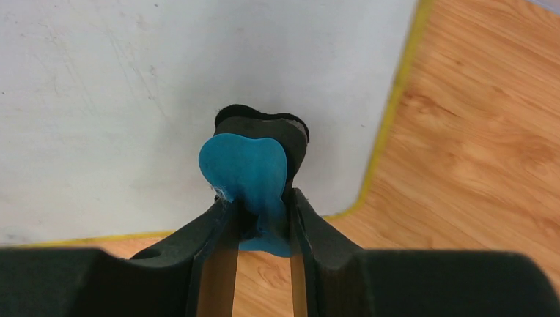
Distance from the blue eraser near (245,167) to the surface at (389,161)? 19.7 centimetres
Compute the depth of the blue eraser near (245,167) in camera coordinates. 11.1 centimetres
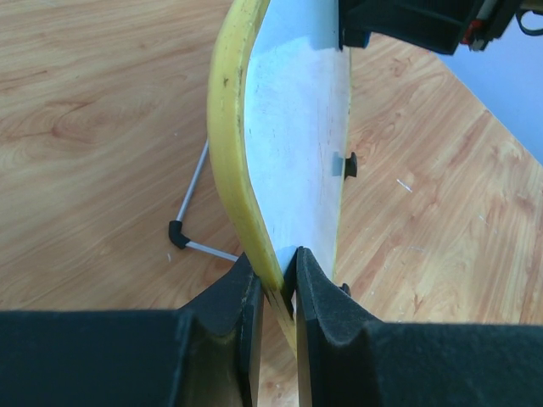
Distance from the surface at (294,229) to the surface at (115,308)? 18.3 centimetres
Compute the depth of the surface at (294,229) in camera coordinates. 14.0 centimetres
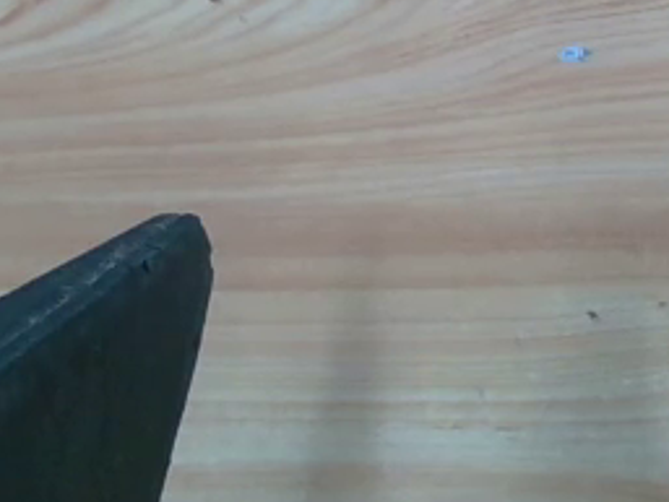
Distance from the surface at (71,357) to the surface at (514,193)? 13.7 centimetres
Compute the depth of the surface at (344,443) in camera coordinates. 22.0 centimetres
